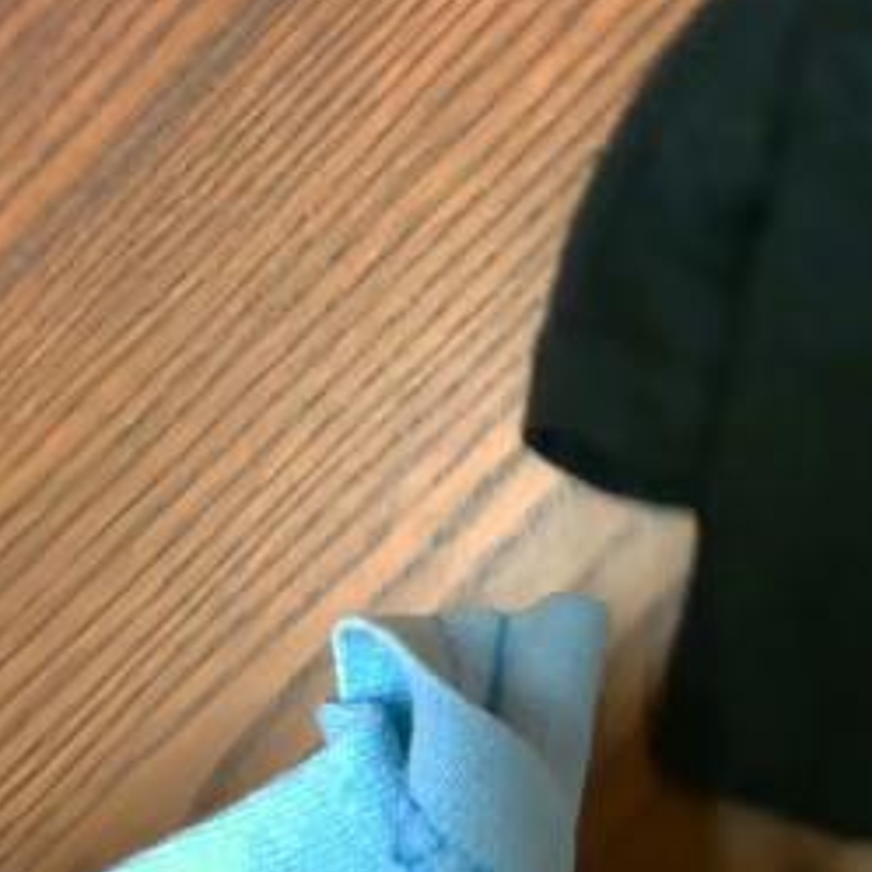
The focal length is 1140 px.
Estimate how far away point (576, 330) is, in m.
0.153
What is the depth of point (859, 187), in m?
0.151
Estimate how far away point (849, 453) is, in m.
0.153
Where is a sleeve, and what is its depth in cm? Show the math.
Pixel: (646, 306)
Opposite edges: (582, 206), (756, 247)
Apparent size = √((756 − 582)² + (247 − 206)²) = 179 px
Physical size ≈ 2.4 cm
Depth = focal length × physical size ÷ apparent size = 1140 × 2.4 ÷ 179 = 15.3 cm
